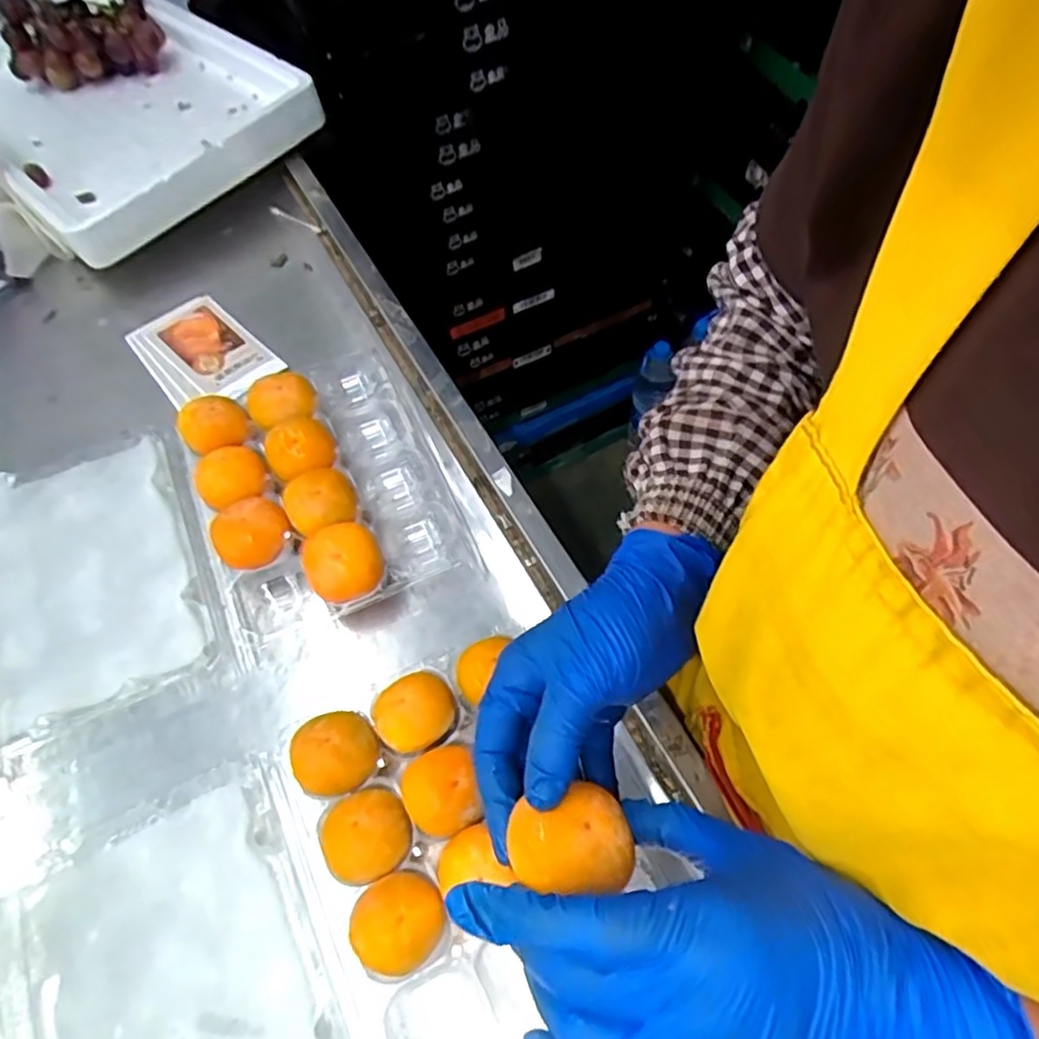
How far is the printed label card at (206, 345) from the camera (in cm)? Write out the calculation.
Edge pixels: (169, 402), (261, 341)
Physical size ~ 9.4 cm
Size in the image = sqrt((261 - 169)**2 + (402 - 341)**2) = 110 px
Focal length ~ 670 px
Distance from the camera = focal length * physical size / size in the image = 670 * 9.4 / 110 = 57.3 cm
